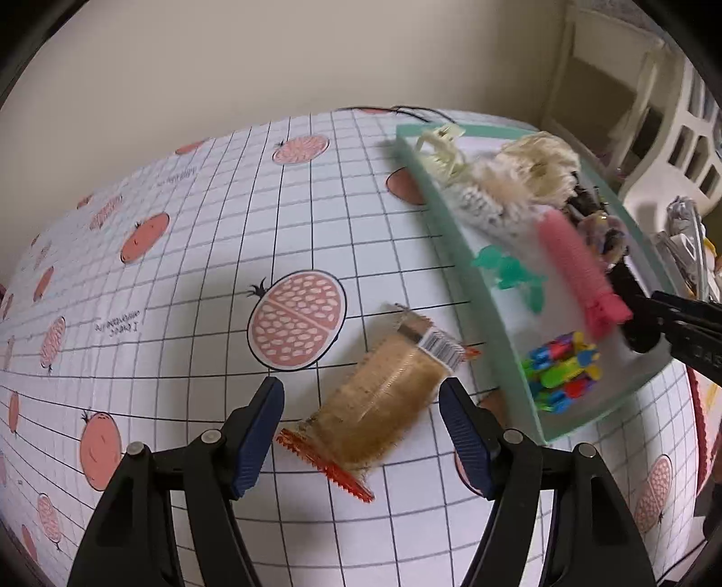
**Who is nearer to the camera, the tabletop at (181,271) or the snack packet at (384,398)?**
The snack packet.

**For this image, determine the depth of the tray at (433,203). Use cm.**
19.4 cm.

**Depth estimate for the spot at pixel (455,481), please. Use cm.**
12.0 cm.

